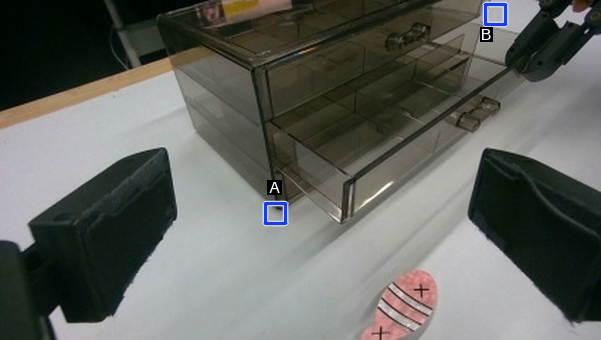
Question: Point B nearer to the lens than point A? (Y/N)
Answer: N

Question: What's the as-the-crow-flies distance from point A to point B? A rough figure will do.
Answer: approx. 19in

